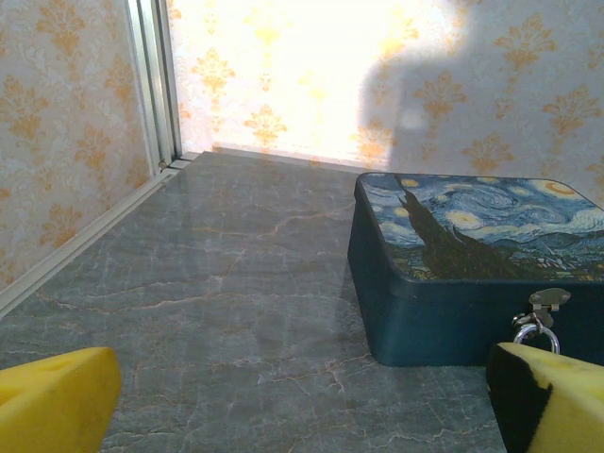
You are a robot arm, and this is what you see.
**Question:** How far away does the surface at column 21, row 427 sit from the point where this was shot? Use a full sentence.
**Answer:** Measured from the camera, the surface at column 21, row 427 is 6.5 centimeters away.

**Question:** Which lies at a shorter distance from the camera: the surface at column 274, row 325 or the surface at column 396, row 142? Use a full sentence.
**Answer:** Of the surface at column 274, row 325 and the surface at column 396, row 142, the shallower in depth is the surface at column 274, row 325.

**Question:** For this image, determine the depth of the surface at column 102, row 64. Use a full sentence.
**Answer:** The range from the camera to the surface at column 102, row 64 is 40.7 centimeters.

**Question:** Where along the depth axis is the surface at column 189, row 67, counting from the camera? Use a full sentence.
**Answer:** The distance from the camera to the surface at column 189, row 67 is 48.5 centimeters.

